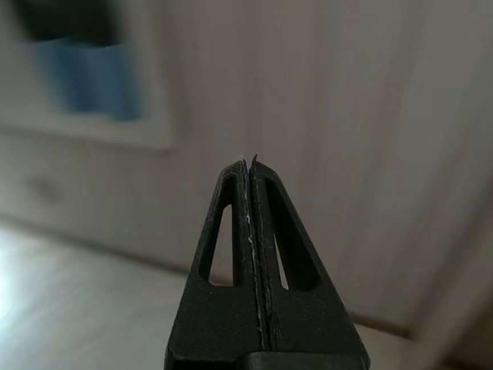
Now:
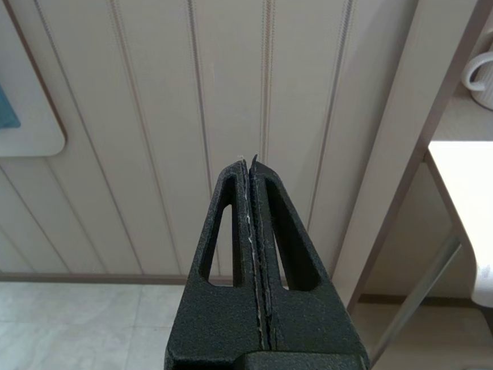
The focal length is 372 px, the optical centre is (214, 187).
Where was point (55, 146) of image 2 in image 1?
[167, 140]
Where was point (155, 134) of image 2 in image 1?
[264, 147]
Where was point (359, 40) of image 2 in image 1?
out of view
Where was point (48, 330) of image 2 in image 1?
[128, 305]
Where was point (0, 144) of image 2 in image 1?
[126, 132]
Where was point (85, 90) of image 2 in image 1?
[209, 96]
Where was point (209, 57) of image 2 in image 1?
[335, 82]
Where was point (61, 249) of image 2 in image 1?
[154, 235]
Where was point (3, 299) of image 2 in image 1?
[96, 267]
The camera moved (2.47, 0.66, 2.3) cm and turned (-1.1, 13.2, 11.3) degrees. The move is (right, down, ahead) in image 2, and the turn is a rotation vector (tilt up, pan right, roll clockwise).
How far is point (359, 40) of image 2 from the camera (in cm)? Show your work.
Match in image 1: out of view, so can't triangulate
Estimated depth: about 56.1 cm
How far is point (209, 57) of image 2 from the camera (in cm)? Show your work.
Match in image 1: (335, 82)
Lens distortion: small
Corrected for the turn = (335, 82) rotated by (1.1, -13.2, -11.3) degrees = (224, 66)
Shift in x = 224 - 209 = 15 px
Pixels from centre = 224 - 214 = 10 px
Depth = (focal length * move right - pixels from centre * move ahead) / shift = (372 * 2.47 - 10 * 2.3) / 15 = (918.84 - 23) / 15 = 895.84 / 15 = 59.7 cm
